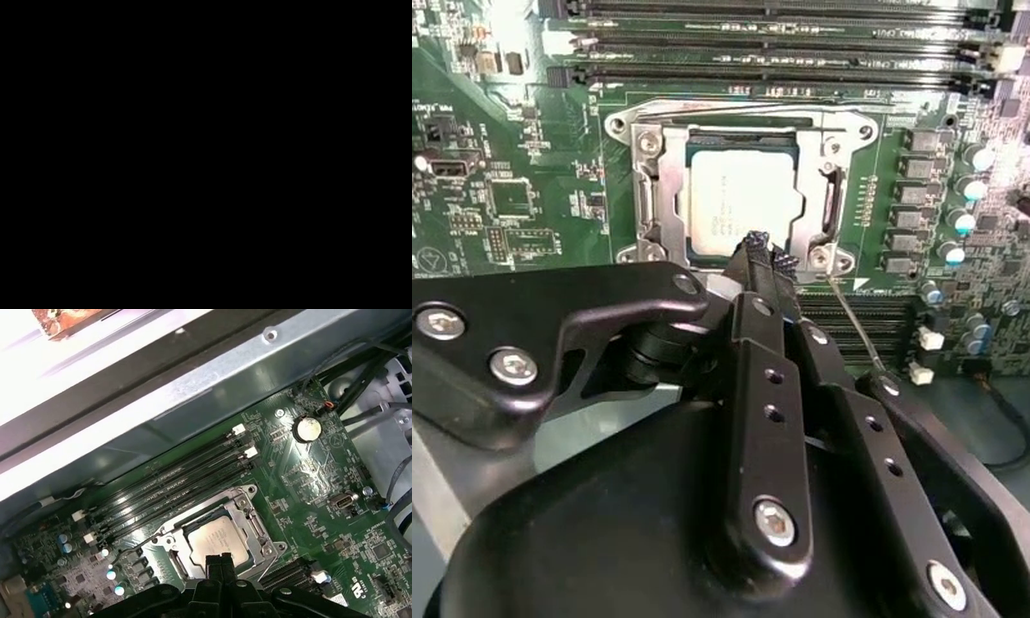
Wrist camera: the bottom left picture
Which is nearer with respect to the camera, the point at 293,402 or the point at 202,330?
the point at 202,330

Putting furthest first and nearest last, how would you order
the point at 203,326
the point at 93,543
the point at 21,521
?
the point at 93,543
the point at 21,521
the point at 203,326

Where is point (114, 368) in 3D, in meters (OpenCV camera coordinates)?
(-0.025, -0.027, 0.070)

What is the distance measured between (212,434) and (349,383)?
13.7 centimetres

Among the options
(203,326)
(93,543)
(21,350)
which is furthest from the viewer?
(21,350)

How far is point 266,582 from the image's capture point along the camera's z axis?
0.216 meters

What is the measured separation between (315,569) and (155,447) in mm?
157

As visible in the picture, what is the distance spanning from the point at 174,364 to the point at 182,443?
0.146 m

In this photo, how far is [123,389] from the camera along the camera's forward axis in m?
0.070

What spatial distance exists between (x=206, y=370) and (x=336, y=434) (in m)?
0.186

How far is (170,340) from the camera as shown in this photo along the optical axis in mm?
69

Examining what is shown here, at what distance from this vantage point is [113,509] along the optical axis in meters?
0.219

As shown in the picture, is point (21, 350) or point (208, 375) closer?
point (208, 375)

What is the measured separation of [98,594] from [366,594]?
9.16 inches

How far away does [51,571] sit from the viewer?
0.222 meters

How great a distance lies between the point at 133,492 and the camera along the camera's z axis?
0.720 ft

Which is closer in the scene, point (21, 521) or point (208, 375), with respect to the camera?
point (208, 375)

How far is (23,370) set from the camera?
244mm

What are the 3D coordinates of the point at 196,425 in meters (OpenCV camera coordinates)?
(-0.006, -0.029, 0.182)

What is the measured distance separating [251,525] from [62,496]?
0.150 m

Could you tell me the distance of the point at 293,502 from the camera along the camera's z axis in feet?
0.718

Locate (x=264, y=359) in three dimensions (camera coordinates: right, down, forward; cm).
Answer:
(1.7, -3.0, 7.1)

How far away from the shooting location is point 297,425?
21.4cm
